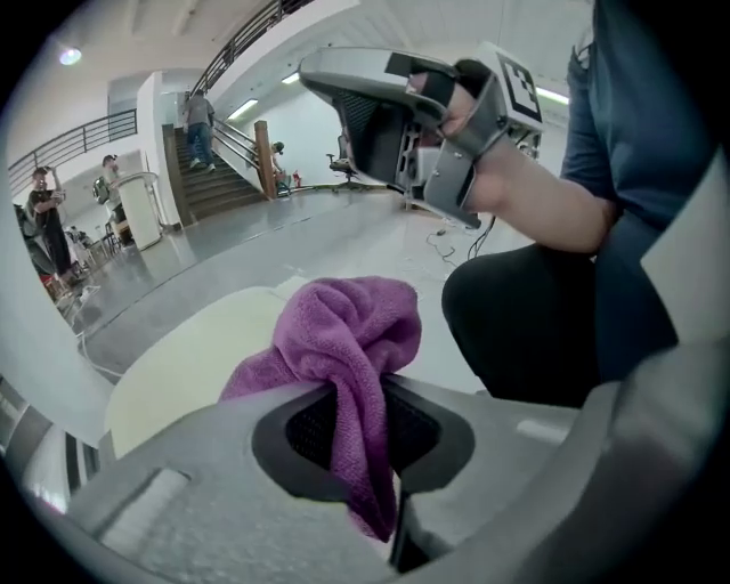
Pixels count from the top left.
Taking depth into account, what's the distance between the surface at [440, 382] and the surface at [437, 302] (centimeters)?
39.5
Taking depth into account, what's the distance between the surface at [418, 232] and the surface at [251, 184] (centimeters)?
296.5
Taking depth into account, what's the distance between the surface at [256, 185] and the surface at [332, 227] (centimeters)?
249.6
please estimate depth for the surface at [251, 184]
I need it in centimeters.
247.5
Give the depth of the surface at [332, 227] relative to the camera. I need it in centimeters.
128.8
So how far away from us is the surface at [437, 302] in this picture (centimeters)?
76.0
